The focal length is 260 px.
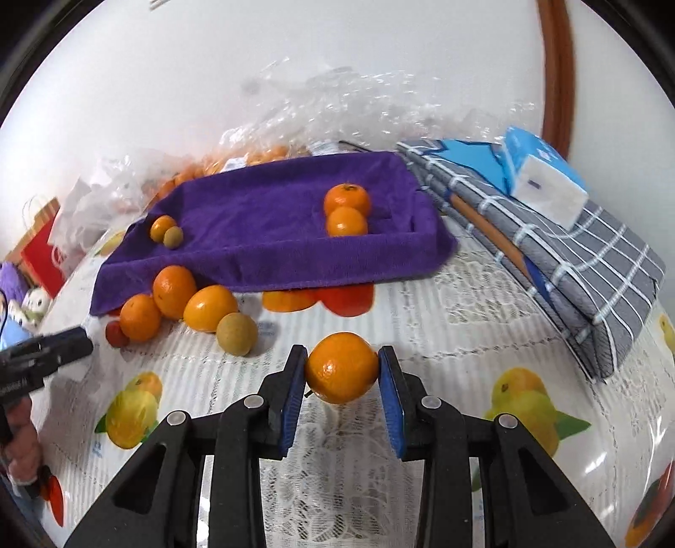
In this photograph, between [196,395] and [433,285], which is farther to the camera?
[433,285]

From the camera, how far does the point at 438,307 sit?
0.551 feet

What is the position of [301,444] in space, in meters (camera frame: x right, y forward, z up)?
(-0.021, 0.113, -0.079)

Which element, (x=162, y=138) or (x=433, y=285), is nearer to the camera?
(x=433, y=285)

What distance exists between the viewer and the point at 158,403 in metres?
0.129

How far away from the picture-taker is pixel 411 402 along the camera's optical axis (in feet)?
0.248

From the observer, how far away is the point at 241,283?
0.189m

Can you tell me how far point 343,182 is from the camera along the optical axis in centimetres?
31.0

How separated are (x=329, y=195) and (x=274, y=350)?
0.144 metres

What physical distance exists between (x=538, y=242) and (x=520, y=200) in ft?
0.340

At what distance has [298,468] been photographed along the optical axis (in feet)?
0.339

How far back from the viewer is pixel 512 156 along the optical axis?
23.2cm

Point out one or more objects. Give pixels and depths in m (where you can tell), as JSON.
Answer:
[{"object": "blue tissue pack", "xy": [544, 177], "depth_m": 0.184}, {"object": "grey checked folded cloth", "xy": [591, 270]}, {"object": "purple towel", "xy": [270, 236]}]

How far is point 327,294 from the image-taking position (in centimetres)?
18.8

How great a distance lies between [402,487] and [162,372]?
169 mm

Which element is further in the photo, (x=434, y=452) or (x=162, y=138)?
(x=162, y=138)

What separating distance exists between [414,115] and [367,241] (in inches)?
13.69

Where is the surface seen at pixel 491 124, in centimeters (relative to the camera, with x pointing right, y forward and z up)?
(28.1, 36.1, 30.8)
